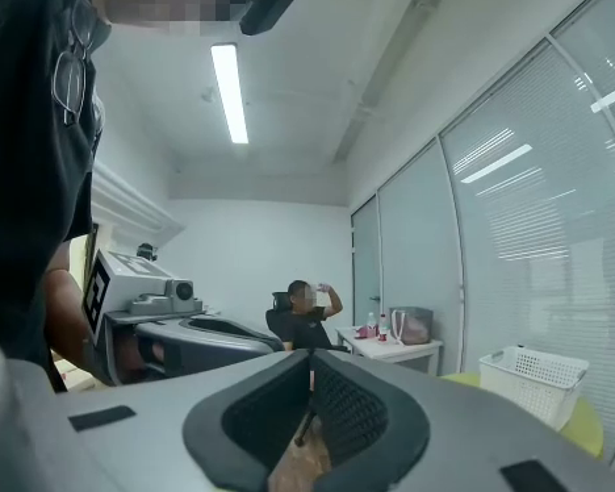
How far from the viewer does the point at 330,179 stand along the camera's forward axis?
11.422 ft

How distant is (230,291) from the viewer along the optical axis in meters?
2.831

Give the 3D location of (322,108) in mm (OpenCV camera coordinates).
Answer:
(208, -1935, 2473)

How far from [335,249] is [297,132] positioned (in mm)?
1978

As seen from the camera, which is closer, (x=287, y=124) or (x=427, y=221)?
(x=427, y=221)

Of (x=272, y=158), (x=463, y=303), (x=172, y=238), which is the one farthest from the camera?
(x=272, y=158)

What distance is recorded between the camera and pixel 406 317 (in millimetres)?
1282

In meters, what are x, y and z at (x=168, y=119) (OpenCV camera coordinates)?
(-1.974, -1.809, 2.217)

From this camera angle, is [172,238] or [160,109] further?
[172,238]

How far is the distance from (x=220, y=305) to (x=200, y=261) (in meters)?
0.752

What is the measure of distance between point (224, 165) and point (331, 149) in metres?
1.902

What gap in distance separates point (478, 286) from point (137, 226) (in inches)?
152.17

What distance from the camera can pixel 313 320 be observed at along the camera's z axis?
1610 millimetres

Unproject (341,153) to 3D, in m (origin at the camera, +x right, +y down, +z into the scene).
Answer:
(0.617, -1.719, 3.460)

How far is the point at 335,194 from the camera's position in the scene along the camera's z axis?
3.422 metres

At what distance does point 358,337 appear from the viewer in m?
1.467

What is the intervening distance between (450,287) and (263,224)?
2640 mm

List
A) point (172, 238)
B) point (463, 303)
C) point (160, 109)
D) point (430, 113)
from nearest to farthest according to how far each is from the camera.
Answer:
point (463, 303) < point (430, 113) < point (160, 109) < point (172, 238)

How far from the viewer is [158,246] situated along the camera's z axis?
2795 millimetres

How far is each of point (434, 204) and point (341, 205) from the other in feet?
6.705

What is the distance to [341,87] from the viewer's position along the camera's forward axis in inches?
83.88

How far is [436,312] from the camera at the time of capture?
1.302 meters

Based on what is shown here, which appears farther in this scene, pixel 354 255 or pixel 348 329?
pixel 354 255
